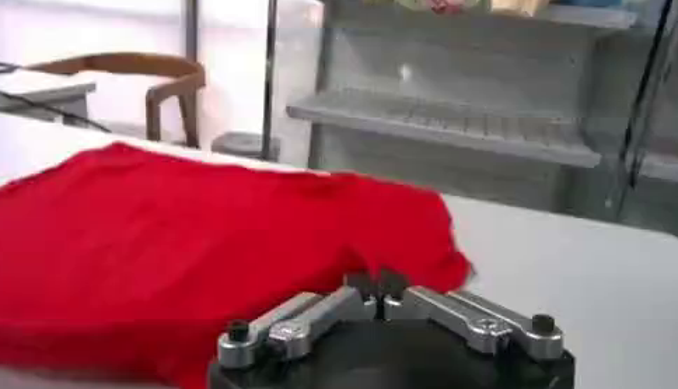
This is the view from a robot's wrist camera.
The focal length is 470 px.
As for the spot at [70, 137] and the T-shirt at pixel [161, 238], the farther away is the spot at [70, 137].
The spot at [526, 238] lies at roughly 53.5 centimetres from the camera.
The front-to-back separation from the spot at [247, 248] back to the spot at [654, 191] is 97.0 centimetres.
